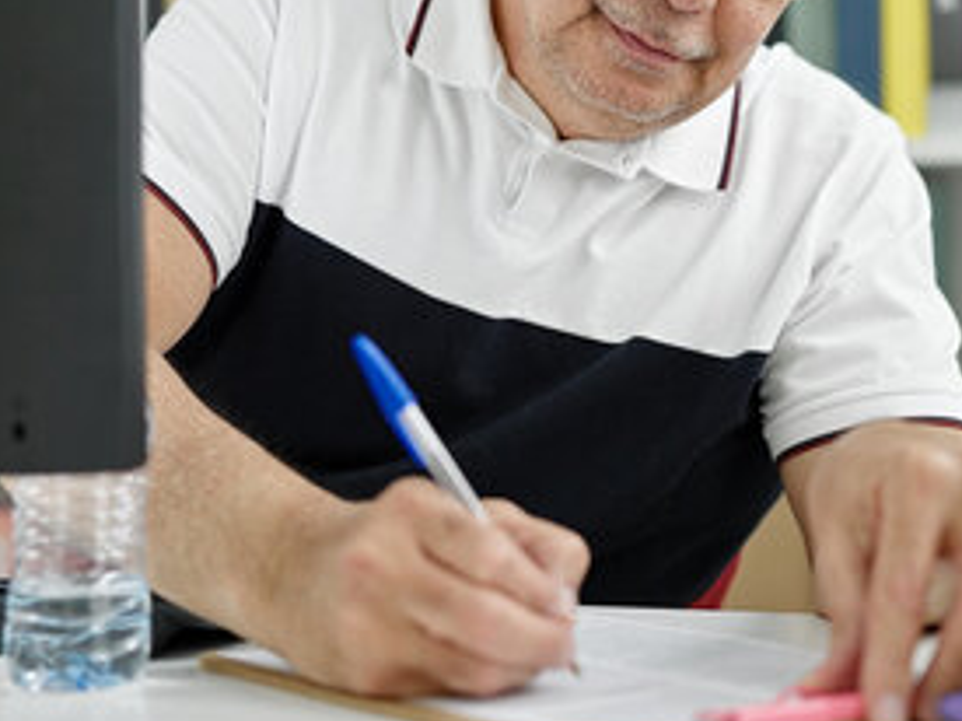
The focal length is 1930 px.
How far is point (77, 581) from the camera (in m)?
0.961
